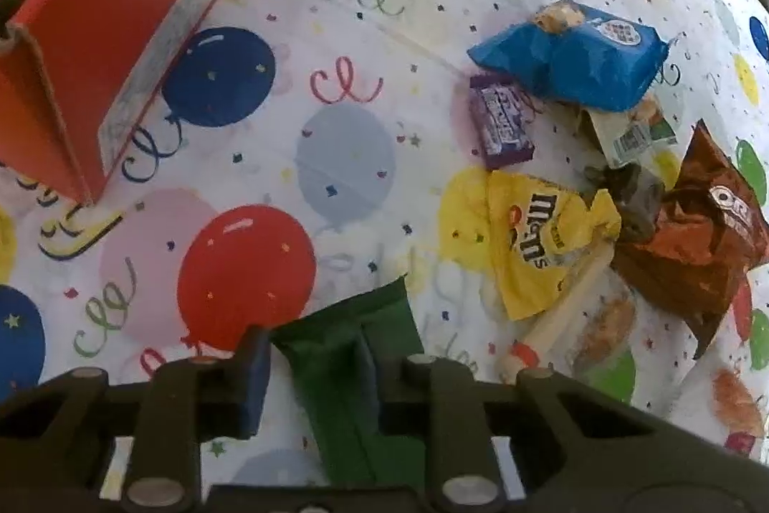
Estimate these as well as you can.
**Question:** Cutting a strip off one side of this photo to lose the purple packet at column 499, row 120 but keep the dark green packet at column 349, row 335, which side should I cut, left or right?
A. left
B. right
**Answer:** B

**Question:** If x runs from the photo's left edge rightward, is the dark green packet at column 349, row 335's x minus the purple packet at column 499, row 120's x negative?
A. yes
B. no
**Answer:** A

